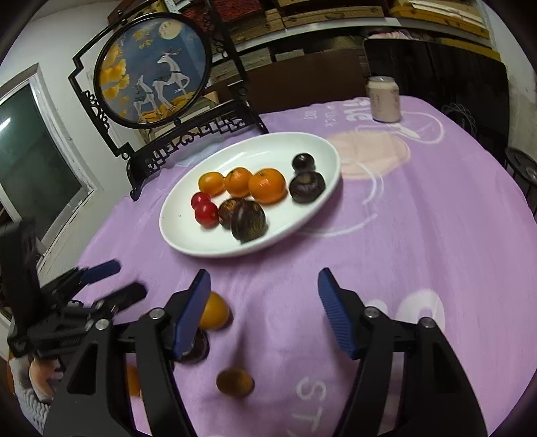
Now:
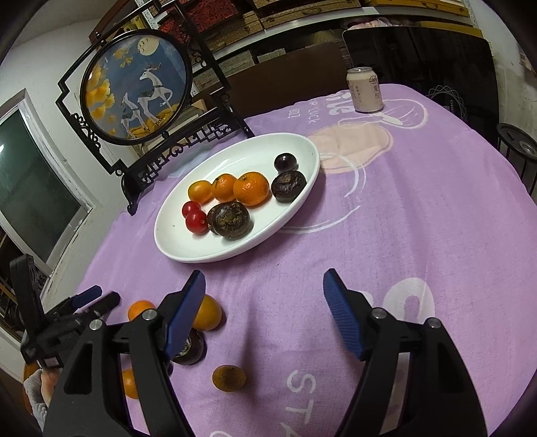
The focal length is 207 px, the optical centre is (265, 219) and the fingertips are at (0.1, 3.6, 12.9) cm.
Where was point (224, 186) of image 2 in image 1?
[239, 179]
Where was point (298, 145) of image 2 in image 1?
[317, 146]
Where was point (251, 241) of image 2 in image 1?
[265, 240]
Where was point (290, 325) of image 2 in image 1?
[302, 331]
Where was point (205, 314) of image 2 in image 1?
[211, 312]
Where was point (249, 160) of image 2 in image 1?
[264, 156]
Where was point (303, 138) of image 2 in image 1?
[322, 140]
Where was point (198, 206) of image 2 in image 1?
[208, 198]
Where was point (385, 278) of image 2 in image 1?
[399, 288]
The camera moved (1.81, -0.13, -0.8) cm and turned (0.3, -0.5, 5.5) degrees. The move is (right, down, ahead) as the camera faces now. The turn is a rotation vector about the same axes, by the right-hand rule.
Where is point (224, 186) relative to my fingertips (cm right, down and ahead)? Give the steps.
Same point in image 1: (239, 179)
Lens distortion: too large to triangulate
Depth: about 26.8 cm
Right of the camera: about -5.6 cm
Down from the camera: about -4.5 cm
Offset = (right, down, depth) - fingertips = (-5.6, -4.5, 26.8) - (0.1, 3.6, 12.9) = (-5.7, -8.1, 13.9) cm
If I closed now, would that point be between the fingertips? no
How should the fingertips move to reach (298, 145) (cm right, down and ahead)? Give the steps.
Same point in image 1: (317, 146)
Lens distortion: too large to triangulate
Depth: about 28.7 cm
Right of the camera: about 4.7 cm
Down from the camera: about -10.9 cm
Offset = (right, down, depth) - fingertips = (4.7, -10.9, 28.7) - (0.1, 3.6, 12.9) = (4.6, -14.5, 15.8) cm
If I closed now, would that point be between the fingertips? no
